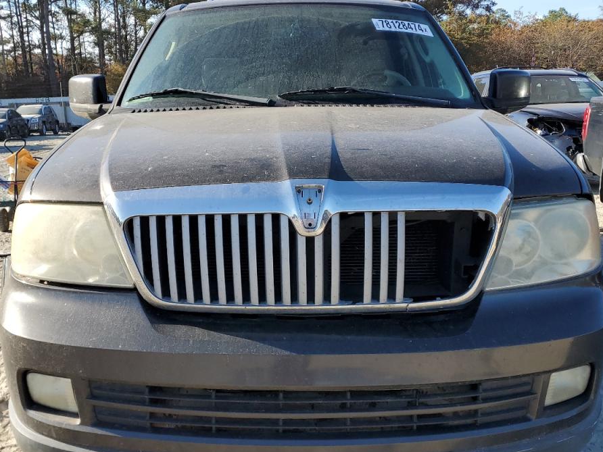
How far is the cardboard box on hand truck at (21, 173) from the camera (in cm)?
513.3
